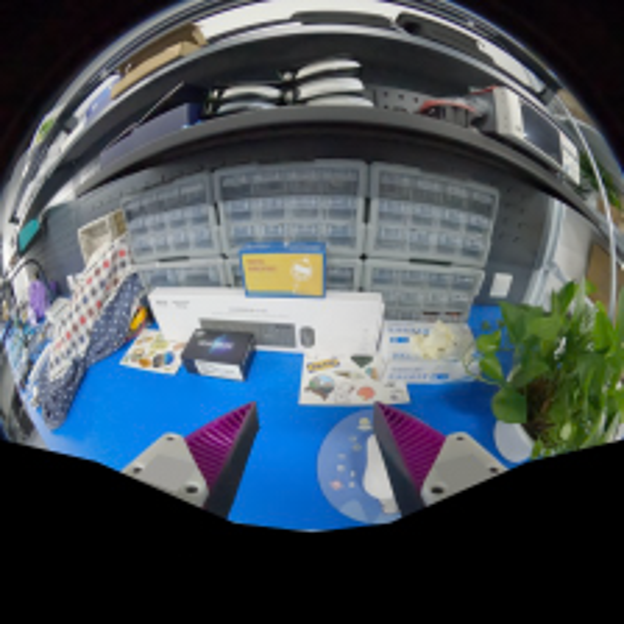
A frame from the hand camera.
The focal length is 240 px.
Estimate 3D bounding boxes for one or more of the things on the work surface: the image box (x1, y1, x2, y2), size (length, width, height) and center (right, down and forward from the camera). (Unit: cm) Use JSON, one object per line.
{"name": "small black box", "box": [181, 329, 256, 382], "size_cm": [15.1, 8.8, 5.4], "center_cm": [-19.3, 9.6, 48.1]}

